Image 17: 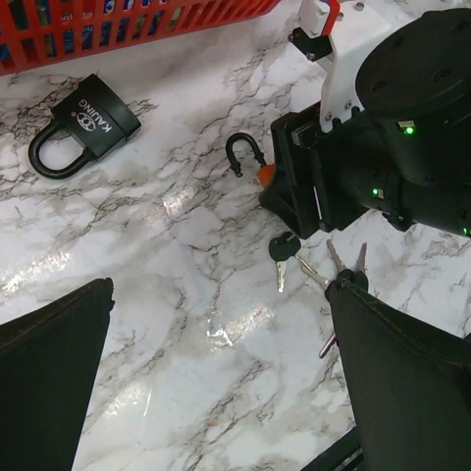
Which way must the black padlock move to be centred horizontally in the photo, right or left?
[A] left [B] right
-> [B] right
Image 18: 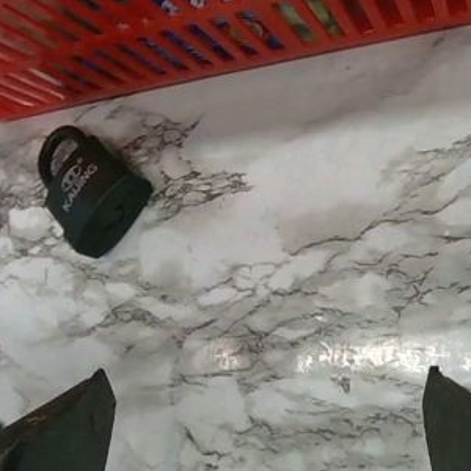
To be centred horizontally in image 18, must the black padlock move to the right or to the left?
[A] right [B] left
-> [A] right
